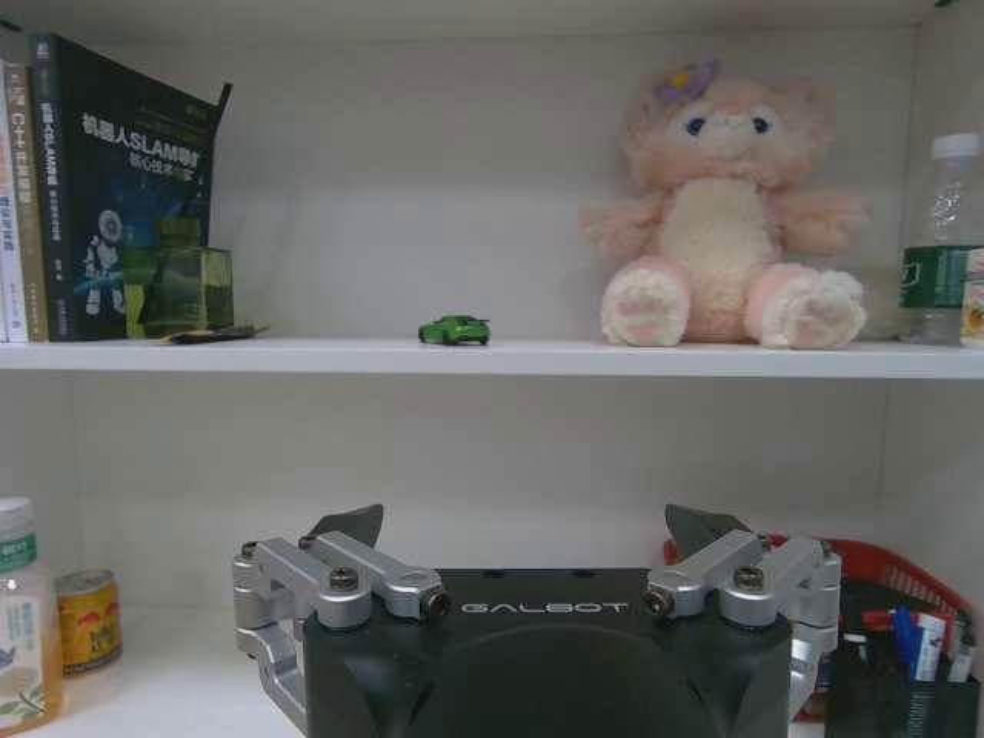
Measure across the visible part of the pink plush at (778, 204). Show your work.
Real span ~ 20.2 cm
Edges: (626, 203), (863, 206)
Span in the image = sqrt((863 - 626)**2 + (206 - 203)**2) = 237 px
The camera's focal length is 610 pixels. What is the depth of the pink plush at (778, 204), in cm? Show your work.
Distance = focal length * real span / span in the image = 610 * 20.2 / 237 = 52.0 cm
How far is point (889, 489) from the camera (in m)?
0.662
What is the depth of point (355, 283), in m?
0.693
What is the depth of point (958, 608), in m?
0.538
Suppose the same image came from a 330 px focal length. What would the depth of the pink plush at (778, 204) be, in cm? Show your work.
Distance = focal length * real span / span in the image = 330 * 20.2 / 237 = 28.1 cm
